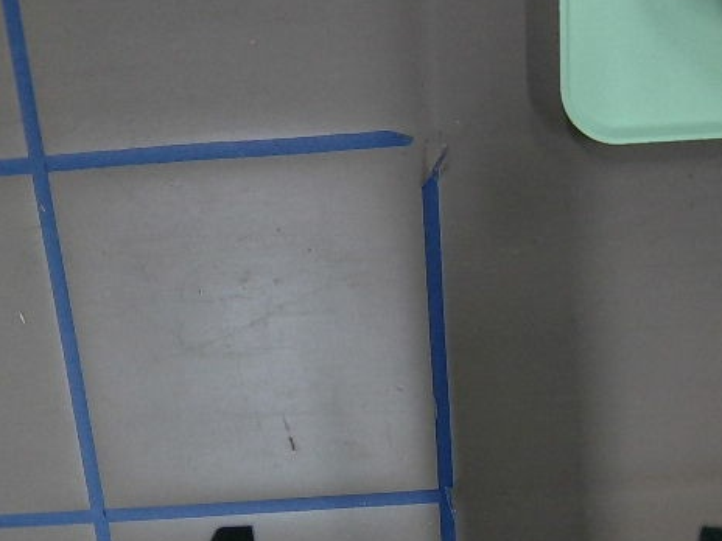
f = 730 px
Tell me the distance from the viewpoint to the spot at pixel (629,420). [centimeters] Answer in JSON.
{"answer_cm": 47.4}

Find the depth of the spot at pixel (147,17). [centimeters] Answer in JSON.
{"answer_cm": 44.2}

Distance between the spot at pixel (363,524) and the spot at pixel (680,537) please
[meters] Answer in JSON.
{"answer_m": 0.223}

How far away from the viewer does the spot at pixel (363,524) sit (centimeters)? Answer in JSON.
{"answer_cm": 50.0}

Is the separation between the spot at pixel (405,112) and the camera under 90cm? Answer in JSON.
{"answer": true}

